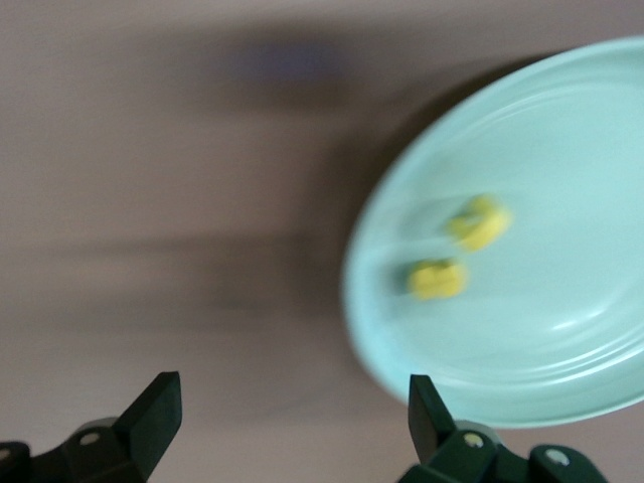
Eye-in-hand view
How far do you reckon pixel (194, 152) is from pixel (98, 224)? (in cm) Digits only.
6.4
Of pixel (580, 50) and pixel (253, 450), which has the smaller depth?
pixel (580, 50)
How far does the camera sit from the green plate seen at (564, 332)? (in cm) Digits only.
21.5
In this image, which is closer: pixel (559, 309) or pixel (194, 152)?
pixel (194, 152)
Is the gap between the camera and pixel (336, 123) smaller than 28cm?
yep
